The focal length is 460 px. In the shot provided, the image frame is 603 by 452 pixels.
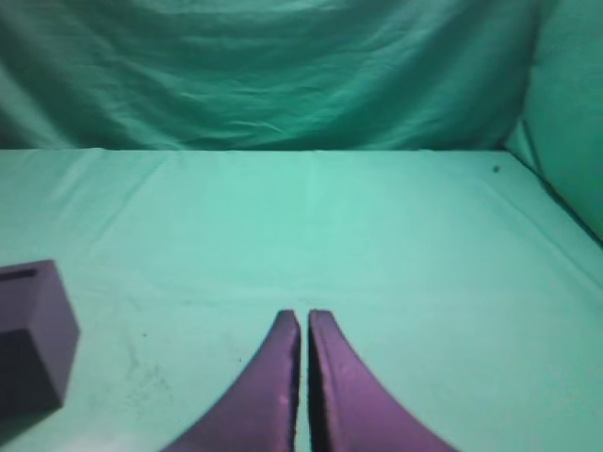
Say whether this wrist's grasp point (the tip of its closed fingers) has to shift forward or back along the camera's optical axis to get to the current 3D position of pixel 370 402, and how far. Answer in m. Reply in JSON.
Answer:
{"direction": "back", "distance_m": 0.046}

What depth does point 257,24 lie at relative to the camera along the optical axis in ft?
2.134

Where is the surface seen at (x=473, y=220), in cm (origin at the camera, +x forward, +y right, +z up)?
(53.8, 19.7, -1.4)

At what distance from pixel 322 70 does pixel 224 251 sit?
0.324 m

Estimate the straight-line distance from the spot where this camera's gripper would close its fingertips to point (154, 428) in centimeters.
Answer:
26.1

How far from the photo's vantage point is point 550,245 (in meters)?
0.491

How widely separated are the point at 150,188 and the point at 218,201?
0.110m

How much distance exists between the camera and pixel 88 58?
69.5 centimetres

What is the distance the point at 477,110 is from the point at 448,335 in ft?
1.359

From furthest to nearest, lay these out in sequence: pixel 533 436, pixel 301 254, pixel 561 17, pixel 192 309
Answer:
pixel 561 17 → pixel 301 254 → pixel 192 309 → pixel 533 436

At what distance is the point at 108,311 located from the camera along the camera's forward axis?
0.431m

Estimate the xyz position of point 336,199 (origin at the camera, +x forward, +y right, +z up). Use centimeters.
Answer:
(59.6, 4.3, 1.3)

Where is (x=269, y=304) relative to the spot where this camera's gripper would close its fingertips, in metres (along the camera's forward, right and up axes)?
(0.308, -0.030, -0.064)

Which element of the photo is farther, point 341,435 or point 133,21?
point 133,21

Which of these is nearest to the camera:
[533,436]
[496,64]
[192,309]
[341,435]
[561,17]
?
[341,435]

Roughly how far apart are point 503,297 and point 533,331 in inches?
1.75

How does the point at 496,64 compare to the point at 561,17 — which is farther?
the point at 496,64

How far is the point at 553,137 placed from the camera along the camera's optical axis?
588 mm

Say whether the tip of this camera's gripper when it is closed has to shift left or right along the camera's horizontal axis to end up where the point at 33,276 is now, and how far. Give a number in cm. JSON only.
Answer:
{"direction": "left", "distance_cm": 20.5}

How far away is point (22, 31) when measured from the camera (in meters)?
0.679

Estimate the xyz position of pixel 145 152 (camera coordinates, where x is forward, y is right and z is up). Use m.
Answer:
(0.753, -0.257, 0.093)

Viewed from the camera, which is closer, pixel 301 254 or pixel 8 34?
pixel 301 254

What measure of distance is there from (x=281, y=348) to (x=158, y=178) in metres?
0.616

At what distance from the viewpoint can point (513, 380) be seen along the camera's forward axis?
1.140 ft

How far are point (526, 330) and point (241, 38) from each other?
51.8cm

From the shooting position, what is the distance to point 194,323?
0.412 m

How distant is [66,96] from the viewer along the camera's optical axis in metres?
0.728
